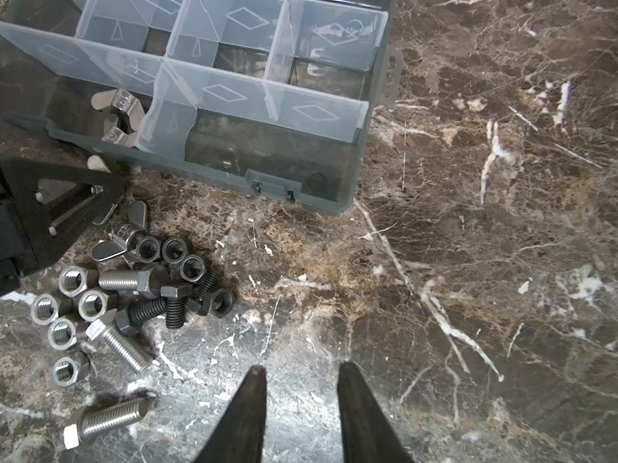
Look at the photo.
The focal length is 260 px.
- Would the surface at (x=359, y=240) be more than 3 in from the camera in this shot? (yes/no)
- yes
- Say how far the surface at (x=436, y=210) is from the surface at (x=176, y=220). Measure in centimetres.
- Close to 22.1 cm.
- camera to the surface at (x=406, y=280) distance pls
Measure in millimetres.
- About 213 mm from the camera.
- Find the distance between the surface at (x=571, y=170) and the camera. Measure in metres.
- That's 0.220 m.
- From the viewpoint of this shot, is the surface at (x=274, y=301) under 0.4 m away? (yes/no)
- yes
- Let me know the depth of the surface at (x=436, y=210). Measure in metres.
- About 0.220 m from the camera.
